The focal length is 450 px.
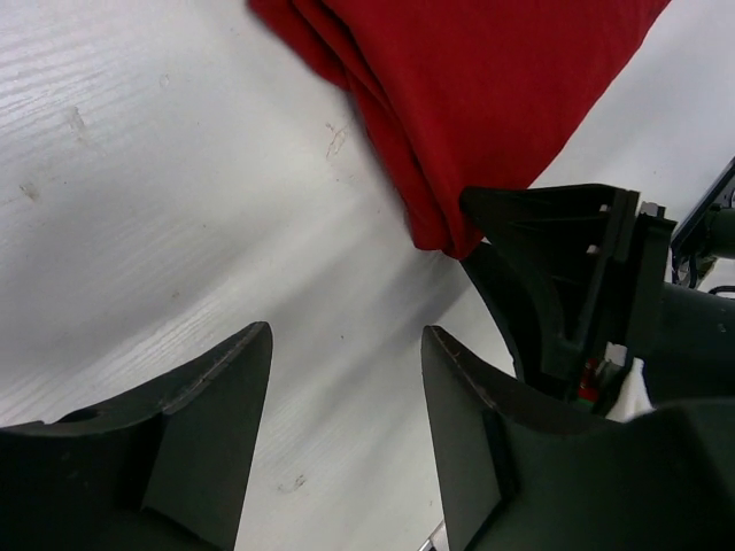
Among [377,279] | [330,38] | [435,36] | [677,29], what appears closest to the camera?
[330,38]

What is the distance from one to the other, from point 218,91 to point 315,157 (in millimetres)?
52

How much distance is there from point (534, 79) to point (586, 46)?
49mm

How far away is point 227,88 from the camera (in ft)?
0.61

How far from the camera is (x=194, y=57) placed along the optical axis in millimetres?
176

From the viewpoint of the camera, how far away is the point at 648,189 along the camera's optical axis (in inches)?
17.43

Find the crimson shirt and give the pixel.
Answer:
(459, 92)

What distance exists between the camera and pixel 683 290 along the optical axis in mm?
191

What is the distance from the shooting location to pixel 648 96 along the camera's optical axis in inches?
15.95

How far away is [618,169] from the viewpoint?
1.305 feet

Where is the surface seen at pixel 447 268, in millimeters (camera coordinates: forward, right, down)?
(289, 55, -10)

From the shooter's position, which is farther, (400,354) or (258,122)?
(400,354)

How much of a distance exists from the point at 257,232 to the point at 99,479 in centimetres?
16.1

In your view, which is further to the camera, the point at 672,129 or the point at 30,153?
the point at 672,129

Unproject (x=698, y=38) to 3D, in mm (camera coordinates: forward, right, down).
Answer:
(441, 334, -243)

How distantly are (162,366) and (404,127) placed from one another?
157 millimetres

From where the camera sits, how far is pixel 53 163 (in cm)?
15.6

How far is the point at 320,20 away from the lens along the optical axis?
0.618 feet
